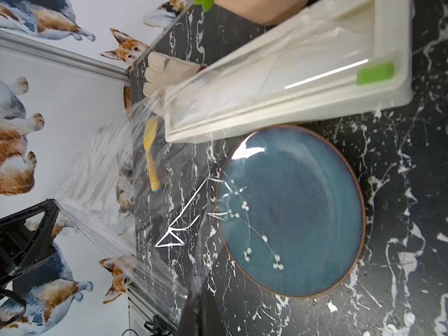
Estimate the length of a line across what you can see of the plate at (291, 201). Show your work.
True span ~ 20.9 cm
Opposite edges: (223, 219), (363, 203)
Span in the image = sqrt((363 - 223)**2 + (219 - 203)**2) = 141 px
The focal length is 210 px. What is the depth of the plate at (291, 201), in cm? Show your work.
Distance from the camera = focal length * true span / span in the image = 210 * 20.9 / 141 = 31.1 cm
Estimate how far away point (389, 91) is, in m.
0.170
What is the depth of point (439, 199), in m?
0.198
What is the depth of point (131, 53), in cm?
68.1
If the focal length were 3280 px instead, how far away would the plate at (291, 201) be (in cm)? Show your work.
Distance from the camera = focal length * true span / span in the image = 3280 * 20.9 / 141 = 486.2 cm
